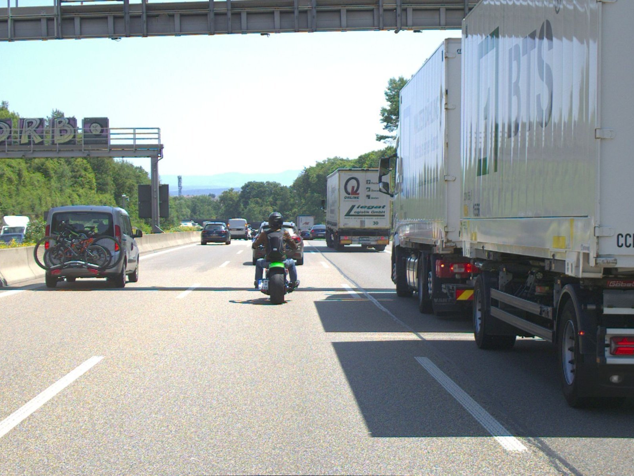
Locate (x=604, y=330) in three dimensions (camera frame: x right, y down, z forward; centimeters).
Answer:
(214, 68, 1015)

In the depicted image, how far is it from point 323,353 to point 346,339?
198cm

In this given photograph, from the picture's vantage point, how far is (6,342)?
16.9 meters

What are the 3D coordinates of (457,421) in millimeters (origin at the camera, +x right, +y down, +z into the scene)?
(1068, 1389, 10355)

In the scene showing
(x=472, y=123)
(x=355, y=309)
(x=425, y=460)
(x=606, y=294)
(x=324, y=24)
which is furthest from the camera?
(x=324, y=24)

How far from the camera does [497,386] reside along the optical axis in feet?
41.2

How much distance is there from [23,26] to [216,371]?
18.5 meters

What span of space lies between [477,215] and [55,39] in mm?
15334

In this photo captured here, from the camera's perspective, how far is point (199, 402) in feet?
37.3

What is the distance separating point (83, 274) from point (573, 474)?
20945mm

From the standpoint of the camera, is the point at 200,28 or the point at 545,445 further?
the point at 200,28

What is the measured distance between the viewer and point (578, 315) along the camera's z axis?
1282 centimetres

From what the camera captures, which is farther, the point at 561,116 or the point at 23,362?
the point at 23,362

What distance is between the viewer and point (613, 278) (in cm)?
960

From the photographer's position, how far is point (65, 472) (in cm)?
817

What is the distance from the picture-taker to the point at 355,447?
30.3 feet

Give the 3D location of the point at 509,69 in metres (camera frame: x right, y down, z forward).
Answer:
(2.02, -1.75, 14.29)

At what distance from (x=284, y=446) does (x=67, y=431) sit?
1.62m

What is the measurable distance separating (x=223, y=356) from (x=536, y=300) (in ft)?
11.6

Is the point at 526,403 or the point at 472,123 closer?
the point at 526,403

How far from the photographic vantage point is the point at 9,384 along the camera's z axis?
40.8 ft

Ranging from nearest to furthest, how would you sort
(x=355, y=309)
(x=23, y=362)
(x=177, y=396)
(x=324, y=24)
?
(x=177, y=396) < (x=23, y=362) < (x=355, y=309) < (x=324, y=24)

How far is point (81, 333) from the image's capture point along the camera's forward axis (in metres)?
18.1
